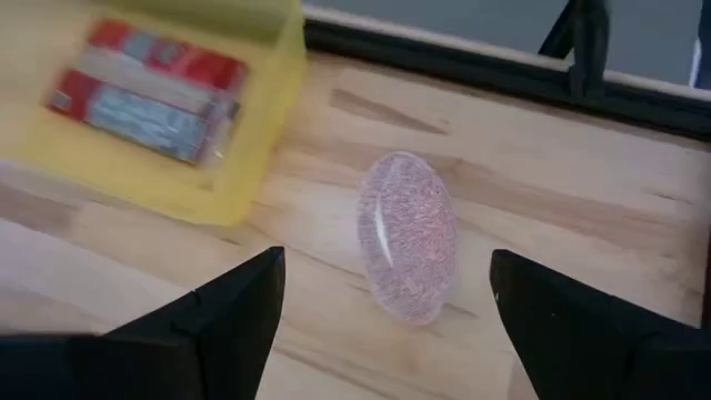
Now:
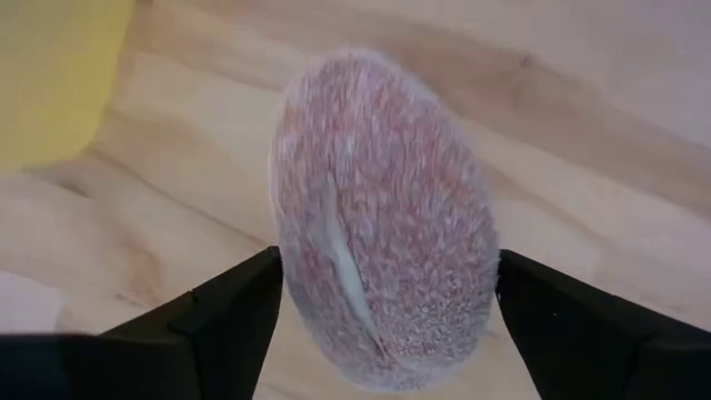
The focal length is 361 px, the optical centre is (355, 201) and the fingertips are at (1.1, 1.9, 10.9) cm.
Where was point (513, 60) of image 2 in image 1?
[453, 161]
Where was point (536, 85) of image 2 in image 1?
[467, 171]
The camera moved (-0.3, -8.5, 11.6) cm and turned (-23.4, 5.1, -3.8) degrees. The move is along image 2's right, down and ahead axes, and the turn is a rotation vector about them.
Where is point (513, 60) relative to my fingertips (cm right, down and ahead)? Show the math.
Match in image 1: (453, 161)
Lens distortion: small
With the camera's turn undone = (453, 161) rotated by (23.4, -5.1, 3.8) degrees = (438, 5)
Disparity in x = 438 − 513 = -75 px
Pixels from centre = 438 − 355 = 83 px
Depth = (focal length × move right − pixels from centre × move ahead) / disparity = (361 × (-0.3) − 83 × 11.6) / (-75) = (-108.3 − 962.8) / (-75) = -1071.1 / (-75) = 14.3 cm
Right of the camera = (x − centre x) × depth / focal length = (513 − 355) × 14.3 / 361 = 6.3 cm
Down from the camera = (y − centre y) × depth / focal length = (60 − 201) × 14.3 / 361 = -5.6 cm
Offset = (right, down, depth) − fingertips = (6.3, -5.6, 14.3) − (1.1, 1.9, 10.9) = (5.2, -7.5, 3.4) cm
Would the fingertips close on that exact spot? no
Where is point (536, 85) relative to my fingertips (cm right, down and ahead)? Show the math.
Match in image 1: (467, 171)
Lens distortion: small
With the camera's turn undone = (467, 171) rotated by (23.4, -5.1, 3.8) degrees = (451, 19)
Disparity in x = 451 − 536 = -85 px
Pixels from centre = 451 − 355 = 96 px
Depth = (focal length × move right − pixels from centre × move ahead) / disparity = (361 × (-0.3) − 96 × 11.6) / (-85) = (-108.3 − 1113.6) / (-85) = -1221.9 / (-85) = 14.4 cm
Right of the camera = (x − centre x) × depth / focal length = (536 − 355) × 14.4 / 361 = 7.2 cm
Down from the camera = (y − centre y) × depth / focal length = (85 − 201) × 14.4 / 361 = -4.6 cm
Offset = (right, down, depth) − fingertips = (7.2, -4.6, 14.4) − (1.1, 1.9, 10.9) = (6.1, -6.5, 3.5) cm
Would the fingertips close on that exact spot? no
